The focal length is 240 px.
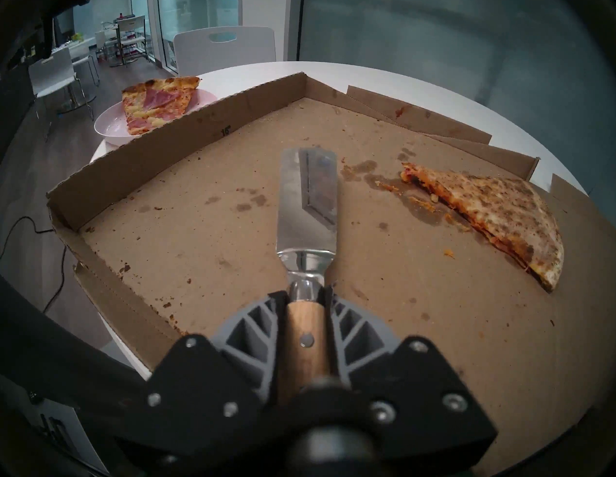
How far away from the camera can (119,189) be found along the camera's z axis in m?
0.20

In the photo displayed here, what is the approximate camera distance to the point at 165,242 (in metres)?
0.18

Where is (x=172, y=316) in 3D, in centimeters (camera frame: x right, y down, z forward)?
(-8.9, 5.1, 14.7)

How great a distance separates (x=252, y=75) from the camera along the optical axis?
508 millimetres

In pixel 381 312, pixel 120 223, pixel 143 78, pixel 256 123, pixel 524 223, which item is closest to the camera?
pixel 381 312

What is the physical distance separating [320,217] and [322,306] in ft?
0.19

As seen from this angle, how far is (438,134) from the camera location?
35.3 centimetres

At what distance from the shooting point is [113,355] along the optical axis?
2.101 feet

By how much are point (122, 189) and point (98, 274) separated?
0.11 meters

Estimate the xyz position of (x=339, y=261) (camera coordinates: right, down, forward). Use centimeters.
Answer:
(2.5, 1.8, 18.8)

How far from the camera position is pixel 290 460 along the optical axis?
0.139 ft

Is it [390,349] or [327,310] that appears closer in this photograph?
[390,349]

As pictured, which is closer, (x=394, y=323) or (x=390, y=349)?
(x=390, y=349)

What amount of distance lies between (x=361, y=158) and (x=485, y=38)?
711mm

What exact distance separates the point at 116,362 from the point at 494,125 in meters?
0.95

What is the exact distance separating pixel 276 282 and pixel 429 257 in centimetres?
13.1

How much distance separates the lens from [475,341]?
0.501 feet

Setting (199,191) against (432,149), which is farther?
(432,149)

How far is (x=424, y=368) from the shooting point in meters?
0.06

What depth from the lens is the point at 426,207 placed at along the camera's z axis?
24.0cm

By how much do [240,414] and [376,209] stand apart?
0.693ft

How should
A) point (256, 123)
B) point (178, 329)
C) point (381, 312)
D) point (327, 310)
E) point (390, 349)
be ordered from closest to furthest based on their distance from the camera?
1. point (390, 349)
2. point (327, 310)
3. point (178, 329)
4. point (381, 312)
5. point (256, 123)

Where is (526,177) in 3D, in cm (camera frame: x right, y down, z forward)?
(33.2, -9.0, 30.6)
